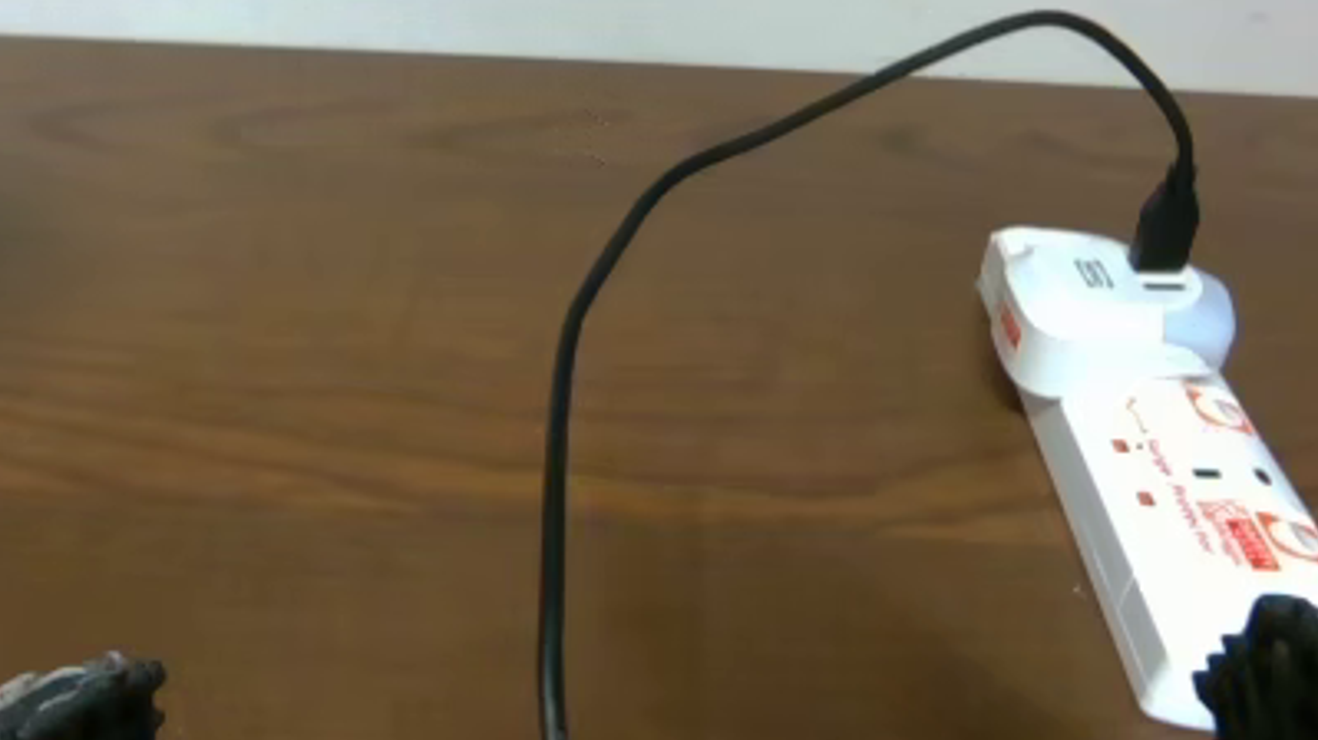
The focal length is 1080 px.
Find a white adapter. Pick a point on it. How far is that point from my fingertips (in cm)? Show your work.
Where the fingertips would meet: pixel (652, 729), depth ~ 9.5 cm
White adapter: pixel (1187, 517), depth ~ 28.5 cm
Forward = object depth - fingertip depth = 28.5 - 9.5 = 19.0 cm
Right of the fingertips ~ 14.2 cm
Down from the fingertips ~ 1.4 cm
Straight-line distance = sqrt(forward**2 + right**2 + down**2) = sqrt(19.0**2 + 14.2**2 + 1.4**2) = 23.8 cm
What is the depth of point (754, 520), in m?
0.321
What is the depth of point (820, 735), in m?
0.263
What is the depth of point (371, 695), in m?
0.269
